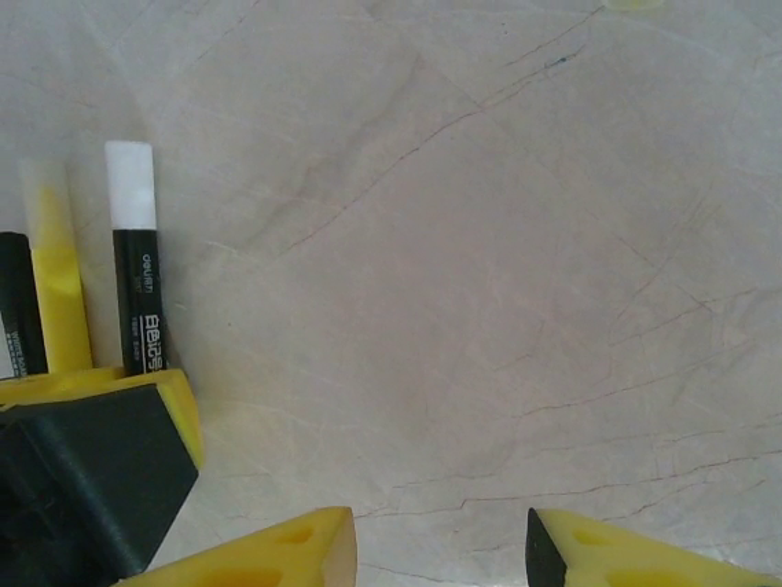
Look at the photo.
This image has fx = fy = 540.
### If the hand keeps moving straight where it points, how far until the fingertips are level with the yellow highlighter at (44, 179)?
162 millimetres

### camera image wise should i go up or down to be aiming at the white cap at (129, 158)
up

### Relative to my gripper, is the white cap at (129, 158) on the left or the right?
left

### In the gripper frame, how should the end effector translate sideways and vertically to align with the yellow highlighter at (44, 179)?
left by 166 millimetres; up by 31 millimetres

